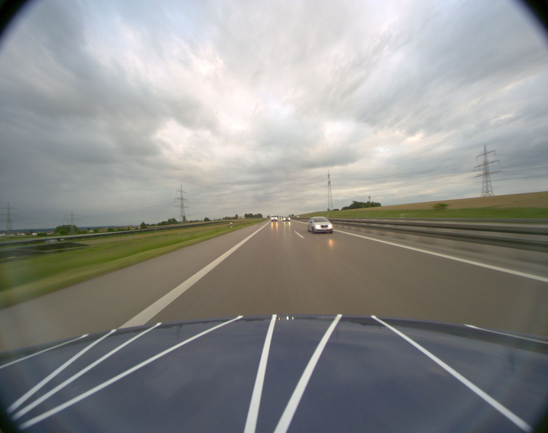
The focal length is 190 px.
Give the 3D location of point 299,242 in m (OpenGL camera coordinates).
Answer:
(1.51, -1.45, -11.79)

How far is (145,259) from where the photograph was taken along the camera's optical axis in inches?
320

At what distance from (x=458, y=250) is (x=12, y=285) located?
15.0m

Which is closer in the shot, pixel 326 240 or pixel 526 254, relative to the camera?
pixel 526 254

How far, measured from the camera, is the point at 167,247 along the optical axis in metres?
12.6

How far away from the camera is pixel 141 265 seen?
7.37 metres

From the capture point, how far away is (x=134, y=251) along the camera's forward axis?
9.86 meters

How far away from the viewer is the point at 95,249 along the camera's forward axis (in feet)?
129

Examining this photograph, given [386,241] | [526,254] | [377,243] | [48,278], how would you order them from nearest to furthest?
[526,254] < [48,278] < [377,243] < [386,241]

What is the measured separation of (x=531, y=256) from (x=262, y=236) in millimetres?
13705

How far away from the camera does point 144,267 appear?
275 inches

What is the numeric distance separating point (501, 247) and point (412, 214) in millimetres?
37596

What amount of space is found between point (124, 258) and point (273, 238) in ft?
28.9

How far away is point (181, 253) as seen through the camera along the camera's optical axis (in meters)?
9.51

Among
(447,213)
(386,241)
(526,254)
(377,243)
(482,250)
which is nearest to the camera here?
(526,254)

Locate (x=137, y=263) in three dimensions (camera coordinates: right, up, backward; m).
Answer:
(-5.38, -1.75, -7.51)

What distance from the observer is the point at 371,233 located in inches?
610

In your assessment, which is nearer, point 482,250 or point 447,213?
point 482,250

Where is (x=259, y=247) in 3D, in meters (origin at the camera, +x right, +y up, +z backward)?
(-0.88, -1.59, -10.78)

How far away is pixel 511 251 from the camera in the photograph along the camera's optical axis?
5.66m

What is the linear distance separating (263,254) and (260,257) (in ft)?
2.05

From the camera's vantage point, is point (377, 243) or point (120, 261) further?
point (377, 243)

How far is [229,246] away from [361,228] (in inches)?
426
